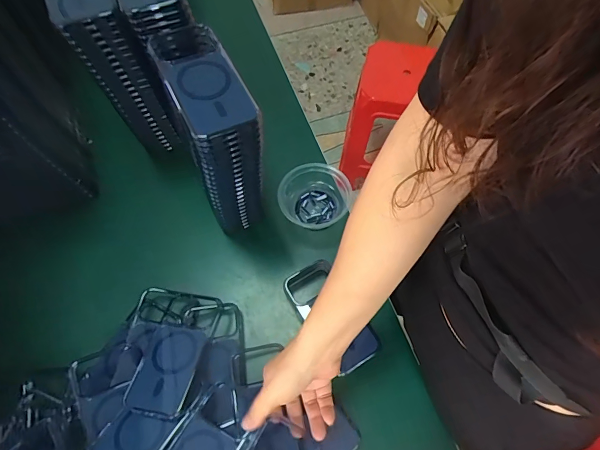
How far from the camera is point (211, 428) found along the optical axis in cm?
44.5

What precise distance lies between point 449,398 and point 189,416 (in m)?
0.330

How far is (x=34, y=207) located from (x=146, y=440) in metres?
0.395

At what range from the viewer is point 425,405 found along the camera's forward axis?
18.86 inches

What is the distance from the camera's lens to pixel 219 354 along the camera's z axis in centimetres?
49.7

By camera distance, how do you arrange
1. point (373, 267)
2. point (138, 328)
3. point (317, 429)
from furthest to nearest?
point (138, 328), point (317, 429), point (373, 267)

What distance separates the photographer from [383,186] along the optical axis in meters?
0.301

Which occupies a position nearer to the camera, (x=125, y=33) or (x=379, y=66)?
(x=125, y=33)

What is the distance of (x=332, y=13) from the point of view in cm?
205.4

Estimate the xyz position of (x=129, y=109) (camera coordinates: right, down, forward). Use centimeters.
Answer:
(-25.4, -17.4, 58.5)

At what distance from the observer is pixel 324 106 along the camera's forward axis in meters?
1.724

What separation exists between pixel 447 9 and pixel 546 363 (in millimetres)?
1462

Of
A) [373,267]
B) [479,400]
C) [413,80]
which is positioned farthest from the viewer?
[413,80]

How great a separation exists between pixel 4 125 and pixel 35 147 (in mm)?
46

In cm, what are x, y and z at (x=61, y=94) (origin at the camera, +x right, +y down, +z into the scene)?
(-40.7, -22.5, 68.3)

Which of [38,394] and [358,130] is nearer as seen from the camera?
[38,394]

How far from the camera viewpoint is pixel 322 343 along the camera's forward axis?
1.168 ft

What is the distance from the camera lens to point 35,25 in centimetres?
70.9

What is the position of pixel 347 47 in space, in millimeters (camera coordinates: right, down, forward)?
(256, -927, 1911)

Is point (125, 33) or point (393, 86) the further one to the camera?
point (393, 86)

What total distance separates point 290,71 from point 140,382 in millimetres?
1629

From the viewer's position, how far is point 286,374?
1.228 ft

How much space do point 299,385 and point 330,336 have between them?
6.6 centimetres
